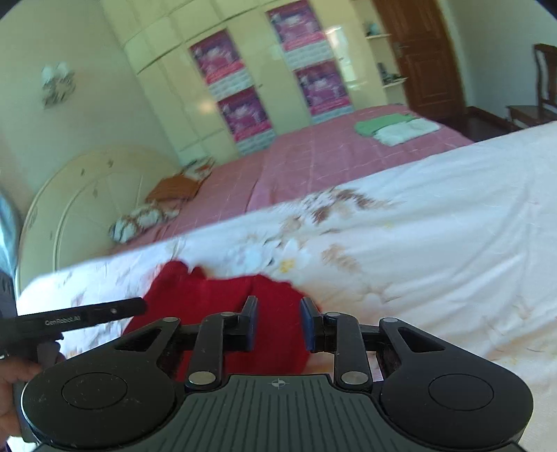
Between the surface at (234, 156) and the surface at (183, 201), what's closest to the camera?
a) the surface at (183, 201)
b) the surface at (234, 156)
a
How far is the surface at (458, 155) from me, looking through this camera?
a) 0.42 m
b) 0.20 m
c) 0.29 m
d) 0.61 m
c
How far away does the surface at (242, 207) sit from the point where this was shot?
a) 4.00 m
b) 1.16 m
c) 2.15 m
b
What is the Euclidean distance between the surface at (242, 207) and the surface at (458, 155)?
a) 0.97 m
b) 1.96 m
a
